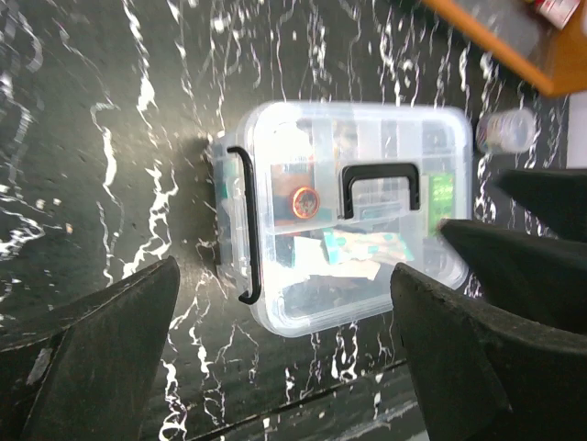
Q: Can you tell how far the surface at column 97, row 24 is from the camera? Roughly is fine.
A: It's about 30 cm away.
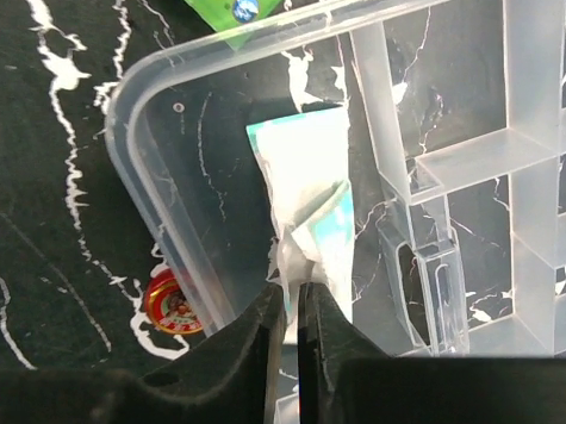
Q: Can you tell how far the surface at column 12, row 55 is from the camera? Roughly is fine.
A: It's about 13 cm away.
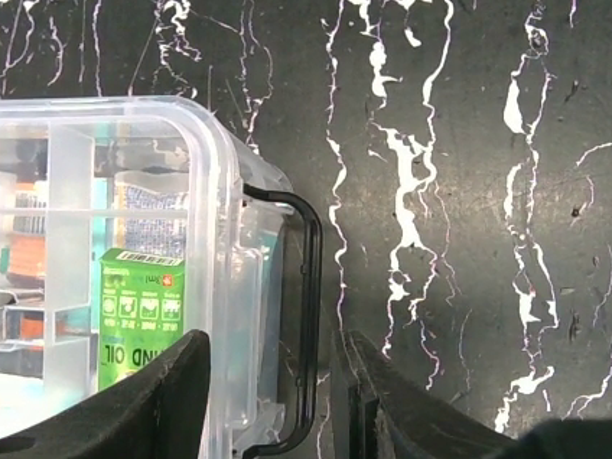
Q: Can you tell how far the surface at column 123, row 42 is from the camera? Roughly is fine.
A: It's about 34 cm away.
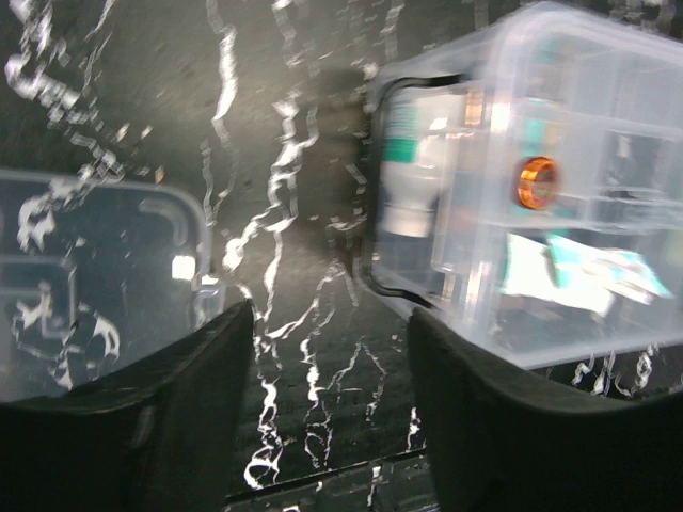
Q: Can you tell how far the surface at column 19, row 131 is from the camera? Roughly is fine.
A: It's about 21 cm away.
